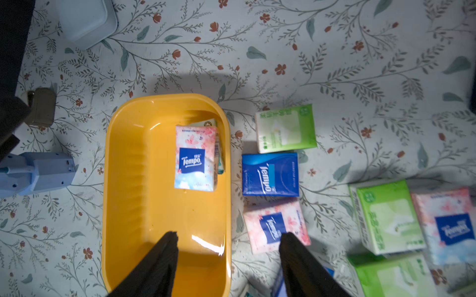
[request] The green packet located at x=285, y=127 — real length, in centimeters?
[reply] 7.4
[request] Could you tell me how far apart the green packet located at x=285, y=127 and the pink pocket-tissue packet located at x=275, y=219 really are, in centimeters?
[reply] 11.1
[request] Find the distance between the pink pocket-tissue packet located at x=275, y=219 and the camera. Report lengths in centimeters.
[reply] 21.3
